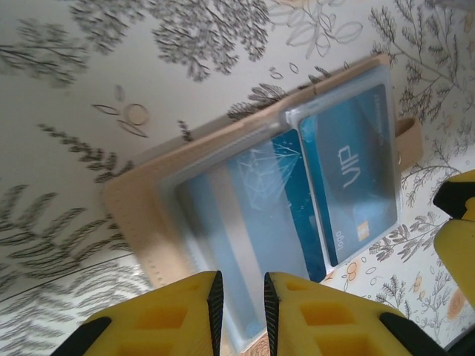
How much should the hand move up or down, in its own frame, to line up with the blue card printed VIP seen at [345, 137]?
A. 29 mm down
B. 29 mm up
B.
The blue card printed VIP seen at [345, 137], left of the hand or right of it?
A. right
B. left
A.
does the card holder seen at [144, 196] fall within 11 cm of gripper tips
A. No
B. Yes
B.
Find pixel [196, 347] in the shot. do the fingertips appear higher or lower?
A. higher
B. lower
A.
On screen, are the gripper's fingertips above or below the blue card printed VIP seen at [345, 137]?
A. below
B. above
A.
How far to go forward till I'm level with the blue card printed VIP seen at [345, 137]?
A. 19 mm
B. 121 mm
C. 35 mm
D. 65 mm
D.
